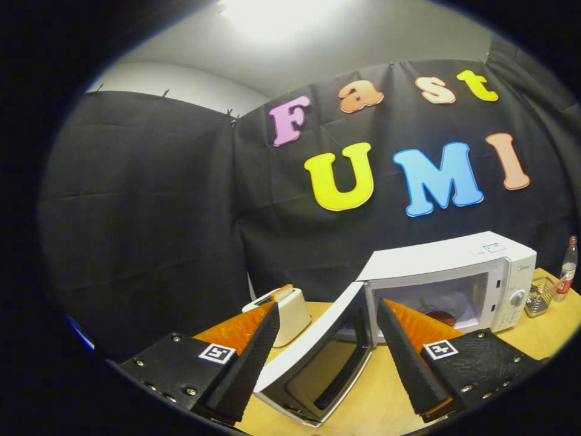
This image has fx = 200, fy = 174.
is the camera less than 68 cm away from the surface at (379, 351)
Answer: Yes
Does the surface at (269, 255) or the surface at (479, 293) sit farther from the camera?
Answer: surface at (269, 255)
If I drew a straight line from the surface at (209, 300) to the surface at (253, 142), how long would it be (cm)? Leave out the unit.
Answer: 95.7
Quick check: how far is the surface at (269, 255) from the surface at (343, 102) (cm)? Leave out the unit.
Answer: 96.6
